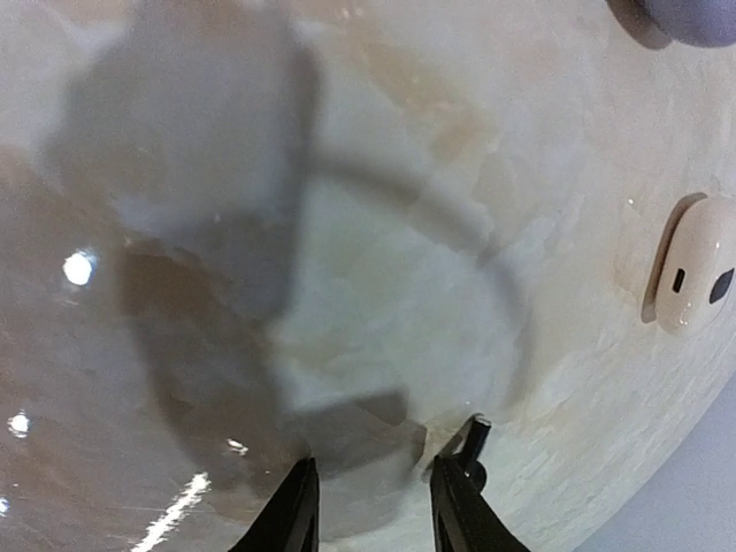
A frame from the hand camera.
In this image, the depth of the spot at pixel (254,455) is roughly 8 cm.
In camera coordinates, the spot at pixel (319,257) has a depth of 7 cm.
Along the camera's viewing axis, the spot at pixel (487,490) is 14 cm out.
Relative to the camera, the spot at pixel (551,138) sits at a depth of 8 cm.
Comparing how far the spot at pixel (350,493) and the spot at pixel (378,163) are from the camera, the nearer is the spot at pixel (378,163).
